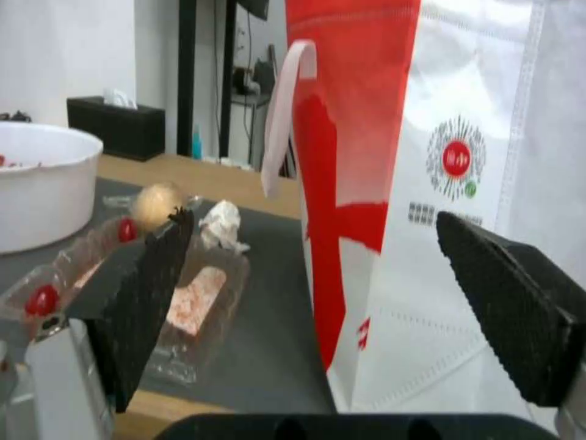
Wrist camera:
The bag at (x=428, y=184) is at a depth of 22.3 centimetres.
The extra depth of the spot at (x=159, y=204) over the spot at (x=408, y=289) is 23.9 centimetres.
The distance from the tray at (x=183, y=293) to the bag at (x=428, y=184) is 29.1 centimetres.
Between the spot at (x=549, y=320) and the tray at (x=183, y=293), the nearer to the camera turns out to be the spot at (x=549, y=320).
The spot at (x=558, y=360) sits 7.1 centimetres from the camera.
